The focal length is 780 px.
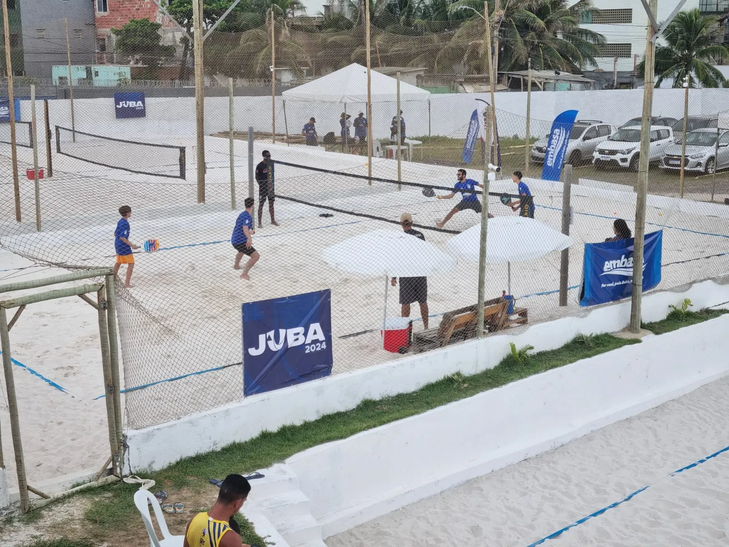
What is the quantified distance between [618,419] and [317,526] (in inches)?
170

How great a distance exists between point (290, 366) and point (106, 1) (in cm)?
3702

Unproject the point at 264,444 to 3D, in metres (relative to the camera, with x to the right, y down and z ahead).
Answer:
(-0.89, 1.52, 6.95)

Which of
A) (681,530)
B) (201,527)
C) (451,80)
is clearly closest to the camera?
(201,527)

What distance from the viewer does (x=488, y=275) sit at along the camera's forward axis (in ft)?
39.8

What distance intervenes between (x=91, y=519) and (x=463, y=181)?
10.4m

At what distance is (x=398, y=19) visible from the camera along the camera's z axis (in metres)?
37.1

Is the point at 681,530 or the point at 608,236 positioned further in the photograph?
the point at 608,236

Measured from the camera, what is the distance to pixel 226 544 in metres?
4.37

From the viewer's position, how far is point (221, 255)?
13.2 metres

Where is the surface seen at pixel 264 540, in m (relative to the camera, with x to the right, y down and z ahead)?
(-0.71, 1.89, 5.54)

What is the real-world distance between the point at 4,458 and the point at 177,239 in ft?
24.5

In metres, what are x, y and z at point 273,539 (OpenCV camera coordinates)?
(-0.65, 1.90, 5.57)

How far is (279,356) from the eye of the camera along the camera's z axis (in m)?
7.36

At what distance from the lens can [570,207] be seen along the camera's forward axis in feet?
33.3

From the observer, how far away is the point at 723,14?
39.7 metres

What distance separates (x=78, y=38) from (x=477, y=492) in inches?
1439

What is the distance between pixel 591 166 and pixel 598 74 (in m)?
18.8

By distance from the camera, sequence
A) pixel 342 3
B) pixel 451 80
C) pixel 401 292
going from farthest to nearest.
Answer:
pixel 342 3
pixel 451 80
pixel 401 292

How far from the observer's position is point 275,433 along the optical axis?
7152 mm

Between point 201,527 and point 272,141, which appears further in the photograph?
point 272,141

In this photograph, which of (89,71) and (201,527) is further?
(89,71)

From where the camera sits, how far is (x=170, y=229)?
14.3 meters
